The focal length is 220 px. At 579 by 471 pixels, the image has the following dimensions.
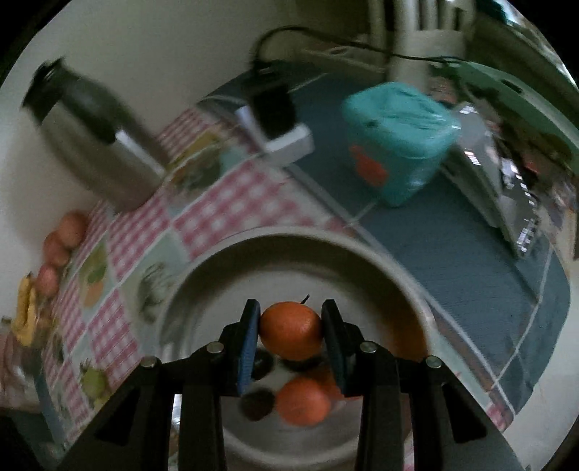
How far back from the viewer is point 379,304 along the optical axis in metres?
0.16

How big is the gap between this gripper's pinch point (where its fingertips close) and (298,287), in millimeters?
57

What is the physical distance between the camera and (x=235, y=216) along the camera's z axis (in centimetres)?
22.5

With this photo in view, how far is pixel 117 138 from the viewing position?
193 millimetres

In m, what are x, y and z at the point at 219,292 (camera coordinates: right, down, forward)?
(-0.064, 0.040, 0.195)

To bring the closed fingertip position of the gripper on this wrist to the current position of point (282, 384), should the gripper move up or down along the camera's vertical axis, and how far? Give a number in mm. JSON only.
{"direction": "down", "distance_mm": 77}

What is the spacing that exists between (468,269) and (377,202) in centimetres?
11.1

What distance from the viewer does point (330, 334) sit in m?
0.10

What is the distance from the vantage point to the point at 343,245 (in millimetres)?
156

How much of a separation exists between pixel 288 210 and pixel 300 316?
4.96 inches

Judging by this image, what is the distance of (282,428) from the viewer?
0.478 feet

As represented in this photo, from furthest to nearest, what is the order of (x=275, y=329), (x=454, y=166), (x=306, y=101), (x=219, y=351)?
1. (x=306, y=101)
2. (x=454, y=166)
3. (x=275, y=329)
4. (x=219, y=351)

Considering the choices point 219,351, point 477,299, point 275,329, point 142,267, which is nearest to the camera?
point 219,351

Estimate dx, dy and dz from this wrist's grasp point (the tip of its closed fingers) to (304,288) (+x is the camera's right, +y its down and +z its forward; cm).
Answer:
(1.2, -0.4, 5.4)

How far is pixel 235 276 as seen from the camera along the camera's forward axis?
194 mm

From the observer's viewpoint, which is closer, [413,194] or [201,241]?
[413,194]

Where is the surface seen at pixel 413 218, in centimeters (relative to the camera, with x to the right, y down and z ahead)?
(11.8, -2.9, 18.4)

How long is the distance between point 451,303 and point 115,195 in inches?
16.61

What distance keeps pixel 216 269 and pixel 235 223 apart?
2.25 inches

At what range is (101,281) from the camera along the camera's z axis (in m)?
0.25

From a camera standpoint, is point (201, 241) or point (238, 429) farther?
point (201, 241)

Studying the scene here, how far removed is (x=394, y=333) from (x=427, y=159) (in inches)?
5.07

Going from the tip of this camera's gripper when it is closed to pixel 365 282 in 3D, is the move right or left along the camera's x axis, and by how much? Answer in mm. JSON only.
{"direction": "right", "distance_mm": 57}

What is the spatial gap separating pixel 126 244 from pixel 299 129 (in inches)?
10.89

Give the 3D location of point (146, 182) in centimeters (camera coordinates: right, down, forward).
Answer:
(-20.6, -9.7, 26.2)

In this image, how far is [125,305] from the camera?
225 millimetres

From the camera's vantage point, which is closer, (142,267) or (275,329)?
(275,329)
